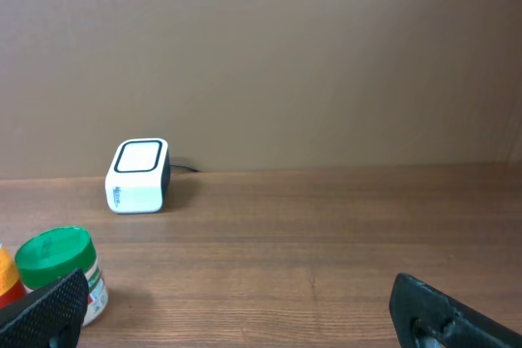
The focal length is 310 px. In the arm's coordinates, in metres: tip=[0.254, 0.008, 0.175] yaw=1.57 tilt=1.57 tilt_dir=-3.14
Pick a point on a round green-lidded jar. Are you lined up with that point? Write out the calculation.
Round green-lidded jar: pixel (59, 251)
Where the gripper would land if lowered vertically: below the picture
Offset right in the picture ≈ -0.173 m
Offset up in the picture ≈ 0.159 m
Picture right, in the arm's axes = (cos(yaw), sin(yaw)) = (cos(1.57), sin(1.57)) = (0.001, 1.000)
Picture up, in the arm's axes = (-sin(yaw), cos(yaw)) = (-1.000, 0.001)
Move = offset right * picture right + offset up * picture up = -0.173 * (0.001, 1.000) + 0.159 * (-1.000, 0.001) = (-0.159, -0.173) m
Target = tip + move = (0.254, 0.008) + (-0.159, -0.173) = (0.095, -0.165) m
Distance to move = sqrt((-0.159)^2 + (-0.173)^2) = 0.235 m
Lined up (within 0.02 m)? 0.235 >= 0.02, so no
